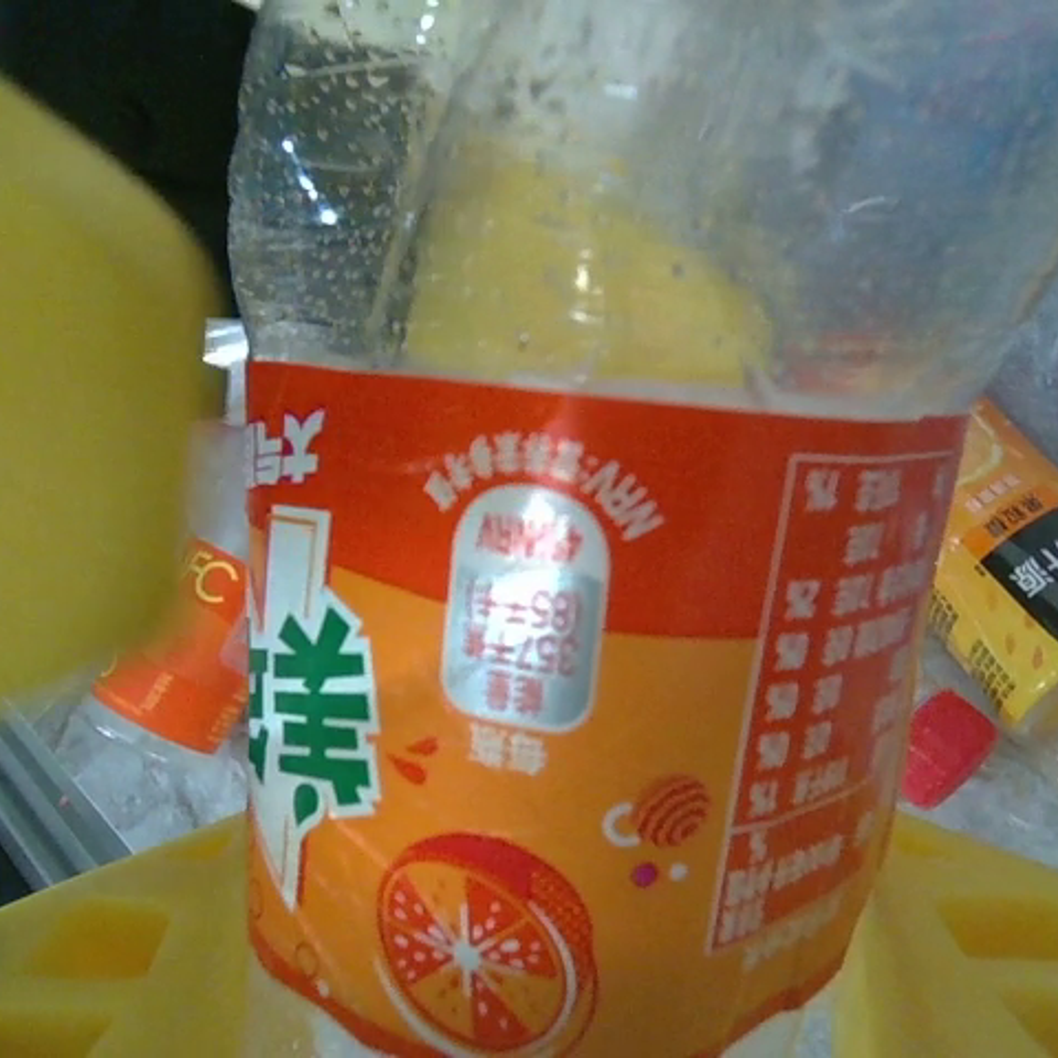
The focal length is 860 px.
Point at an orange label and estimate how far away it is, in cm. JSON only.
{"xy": [580, 644], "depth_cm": 5.0}
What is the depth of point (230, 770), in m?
0.38
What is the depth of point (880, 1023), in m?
0.07
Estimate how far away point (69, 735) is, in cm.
43.5
